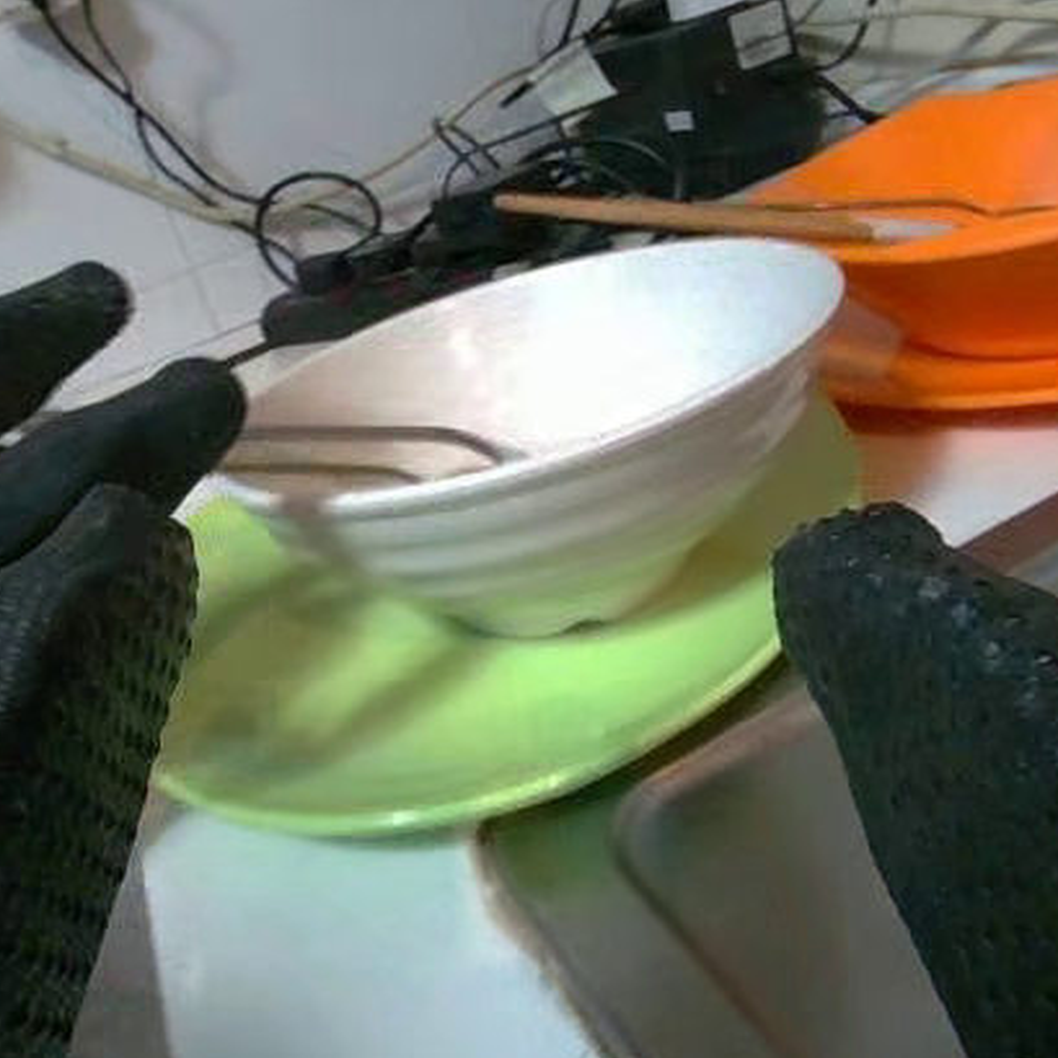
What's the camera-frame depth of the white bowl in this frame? 28.5cm
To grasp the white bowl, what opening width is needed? 11.7cm
